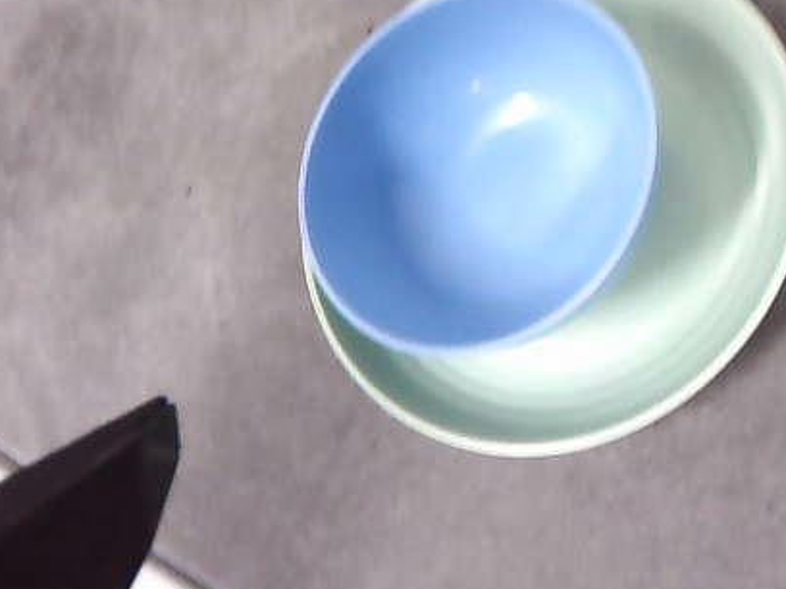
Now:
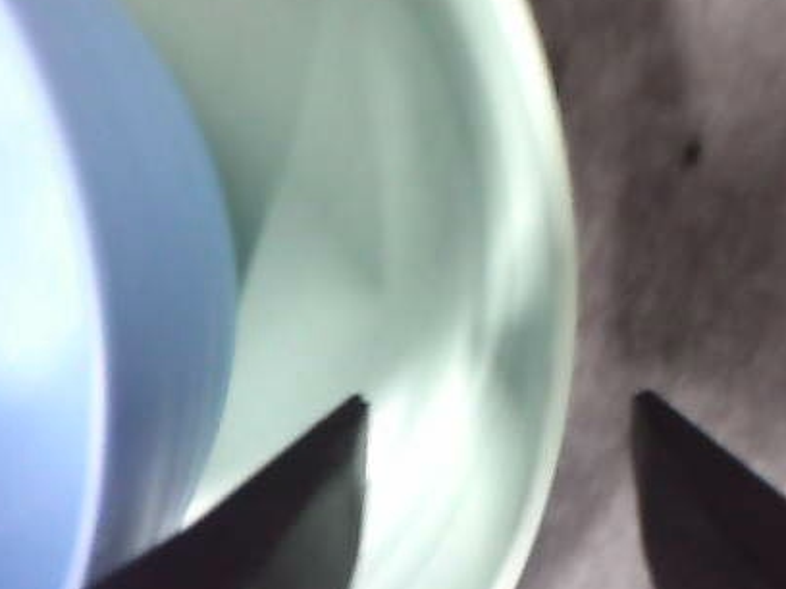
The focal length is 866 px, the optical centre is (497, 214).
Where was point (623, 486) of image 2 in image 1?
out of view
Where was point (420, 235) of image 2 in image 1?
[722, 166]
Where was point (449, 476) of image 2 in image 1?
[749, 252]
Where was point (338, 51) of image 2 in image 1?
[679, 97]
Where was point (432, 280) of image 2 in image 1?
[729, 183]
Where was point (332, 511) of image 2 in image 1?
on the gripper
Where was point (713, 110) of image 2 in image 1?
out of view
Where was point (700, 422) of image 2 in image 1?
out of view
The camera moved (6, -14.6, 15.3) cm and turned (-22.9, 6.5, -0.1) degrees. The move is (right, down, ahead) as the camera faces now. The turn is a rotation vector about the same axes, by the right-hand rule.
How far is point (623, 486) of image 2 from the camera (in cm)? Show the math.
Match in image 1: out of view, so can't triangulate
Estimated depth ≈ 13.7 cm
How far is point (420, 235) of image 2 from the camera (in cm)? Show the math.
Match in image 1: (722, 166)
Lens distortion: small
Without the rotation = (722, 166) rotated by (22.9, -6.5, 0.1) degrees = (638, -204)
Shift in y = -204 - 235 = -439 px
Pixels from centre = -204 - 214 = -418 px
Depth = (focal length · move down - pixels from centre · move ahead) / shift = (866 · (-14.6) - (-418) · 15.3) / (-439) = (-12643.6 - (-6395.4)) / (-439) = -6248.2 / (-439) = 14.2 cm
